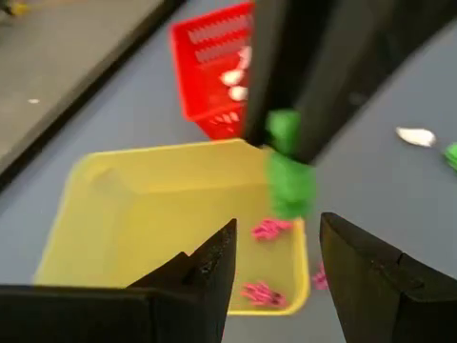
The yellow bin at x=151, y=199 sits 0.22 meters from the gripper's fingertips.
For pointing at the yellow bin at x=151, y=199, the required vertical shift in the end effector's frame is down.
